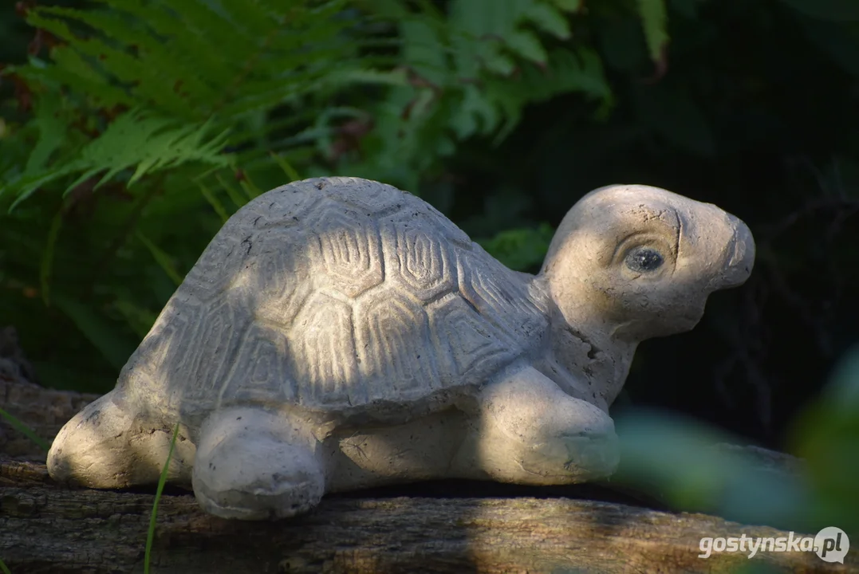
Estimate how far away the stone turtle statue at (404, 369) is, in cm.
207.1
